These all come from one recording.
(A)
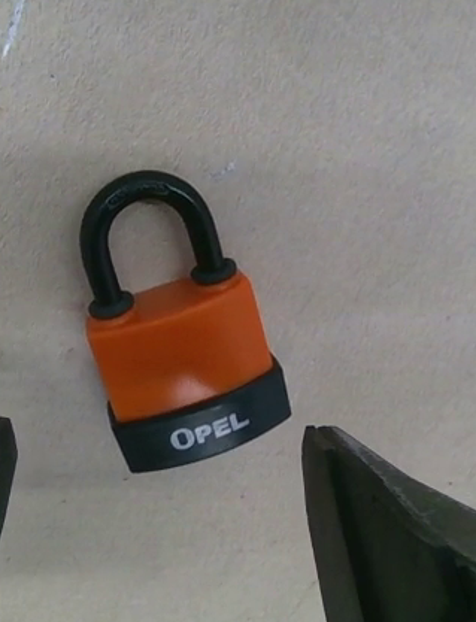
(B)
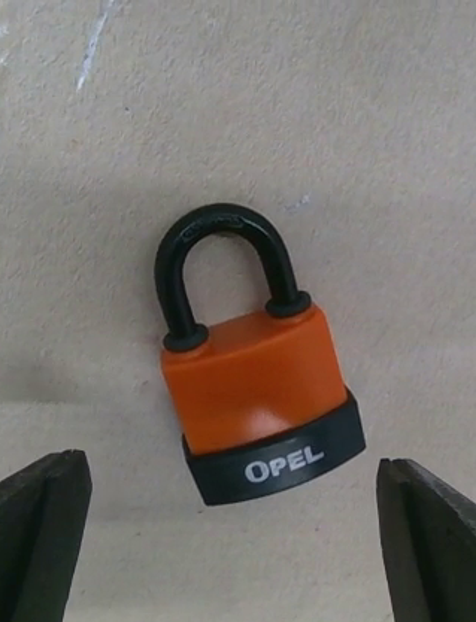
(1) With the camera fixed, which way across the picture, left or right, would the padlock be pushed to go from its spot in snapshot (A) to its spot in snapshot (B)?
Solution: right
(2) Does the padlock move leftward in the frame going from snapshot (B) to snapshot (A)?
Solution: yes
